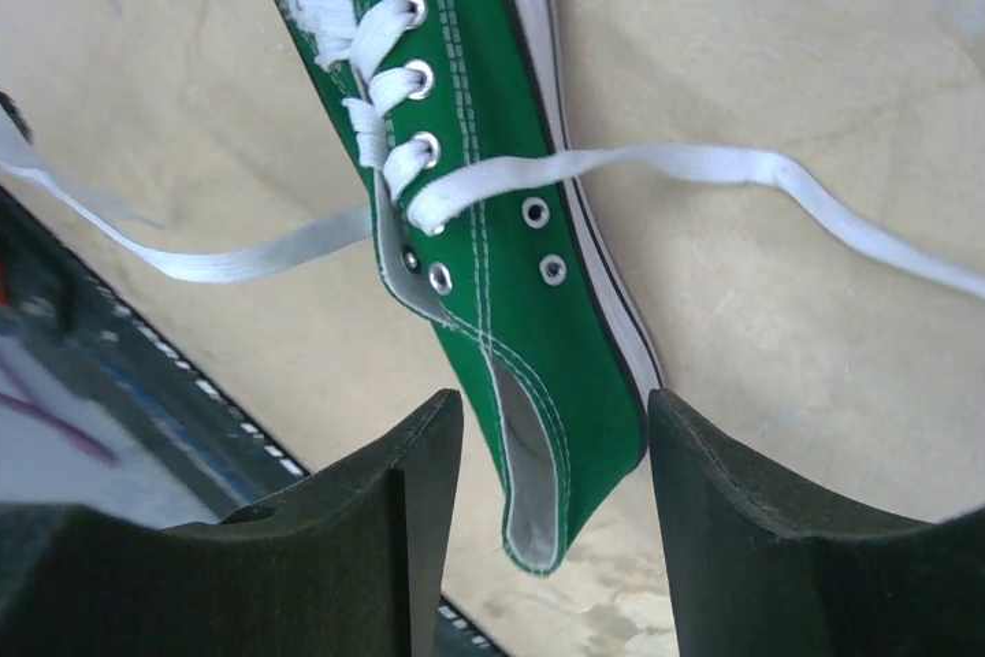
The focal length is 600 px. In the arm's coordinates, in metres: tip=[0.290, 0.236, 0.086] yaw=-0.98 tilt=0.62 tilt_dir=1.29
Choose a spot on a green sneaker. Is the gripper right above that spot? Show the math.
Green sneaker: pixel (506, 277)
Where the gripper would land: (598, 349)
Offset right in the picture ~ -0.021 m
Offset up in the picture ~ 0.025 m
Picture right, in the arm's axes = (cos(yaw), sin(yaw)) = (cos(-0.98), sin(-0.98)) = (0.557, -0.830)
Picture up, in the arm's axes = (-sin(yaw), cos(yaw)) = (0.830, 0.557)
Move = offset right * picture right + offset up * picture up = -0.021 * (0.557, -0.830) + 0.025 * (0.830, 0.557) = (0.009, 0.031) m
Goal = tip + move = (0.290, 0.236) + (0.009, 0.031) = (0.299, 0.267) m
Distance to move = sqrt(0.009**2 + 0.031**2) = 0.032 m
Lined up (within 0.02 m)? 0.032 >= 0.02, so no
